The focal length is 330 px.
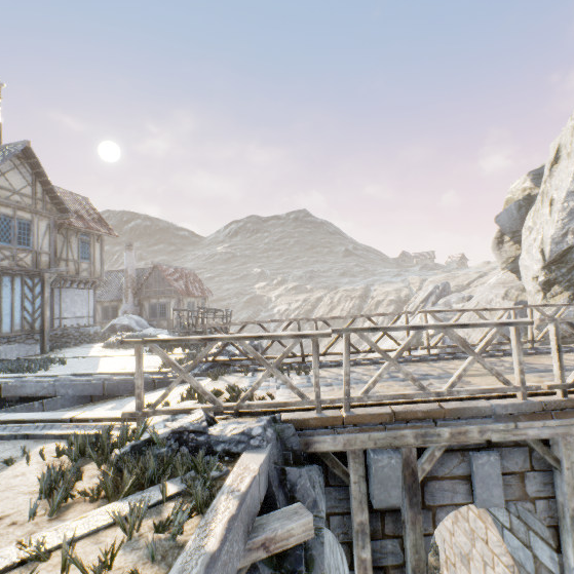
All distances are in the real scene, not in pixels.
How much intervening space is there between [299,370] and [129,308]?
2530cm

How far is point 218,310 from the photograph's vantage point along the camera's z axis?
556 inches

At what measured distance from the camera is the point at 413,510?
15.0ft

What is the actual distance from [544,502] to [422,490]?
180 cm

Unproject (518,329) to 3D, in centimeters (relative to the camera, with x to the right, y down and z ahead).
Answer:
(341, 62, 485)

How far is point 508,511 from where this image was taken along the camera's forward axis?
19.0 ft

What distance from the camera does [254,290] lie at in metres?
78.4

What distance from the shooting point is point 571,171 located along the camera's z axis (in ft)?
57.6

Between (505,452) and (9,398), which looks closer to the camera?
(505,452)

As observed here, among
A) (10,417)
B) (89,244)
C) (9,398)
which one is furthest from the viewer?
(89,244)

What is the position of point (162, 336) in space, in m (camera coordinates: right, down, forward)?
(-6.93, 2.75, 18.46)

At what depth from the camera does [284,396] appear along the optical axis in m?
5.94

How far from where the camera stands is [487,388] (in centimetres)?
478

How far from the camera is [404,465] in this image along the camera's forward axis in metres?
4.61

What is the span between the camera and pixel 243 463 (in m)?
3.63

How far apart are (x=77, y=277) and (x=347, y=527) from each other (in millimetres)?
20409

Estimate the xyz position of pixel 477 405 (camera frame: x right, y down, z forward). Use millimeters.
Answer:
(2736, 1689, 4736)

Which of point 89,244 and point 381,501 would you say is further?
point 89,244

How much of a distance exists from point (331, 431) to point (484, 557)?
5086mm

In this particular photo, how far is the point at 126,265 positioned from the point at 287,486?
29396 mm

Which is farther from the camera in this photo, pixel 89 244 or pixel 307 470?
pixel 89 244

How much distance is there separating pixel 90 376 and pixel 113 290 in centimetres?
2459

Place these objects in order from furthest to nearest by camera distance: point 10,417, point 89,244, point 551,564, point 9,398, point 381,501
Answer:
point 89,244
point 9,398
point 10,417
point 551,564
point 381,501
